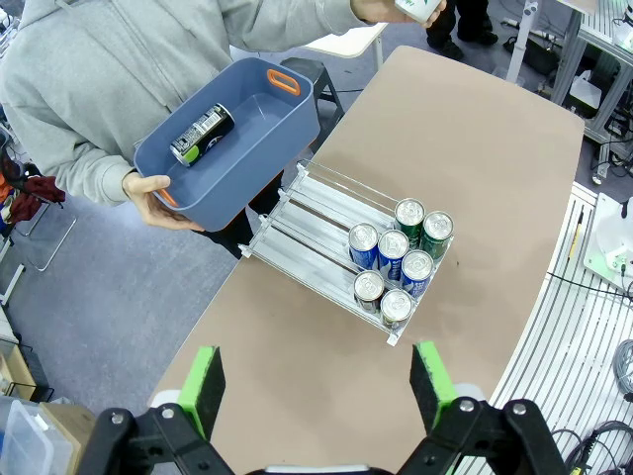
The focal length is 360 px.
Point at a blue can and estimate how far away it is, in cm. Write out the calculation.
Position in the image: (363, 235)
Opposite edges: (349, 246), (377, 246)
Span in pixels = 377 - 349 = 28 px
Real span ~ 4.6 cm
Depth = focal length * real span / span in pixels = 360 * 4.6 / 28 = 59.1 cm
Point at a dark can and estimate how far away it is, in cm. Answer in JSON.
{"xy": [210, 129], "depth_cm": 56.1}
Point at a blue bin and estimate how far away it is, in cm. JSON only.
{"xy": [269, 101], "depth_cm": 62.6}
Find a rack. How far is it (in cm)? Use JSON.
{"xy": [302, 237], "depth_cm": 75.8}
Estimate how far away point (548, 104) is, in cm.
78.7
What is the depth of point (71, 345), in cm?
174.3
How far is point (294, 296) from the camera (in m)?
0.720
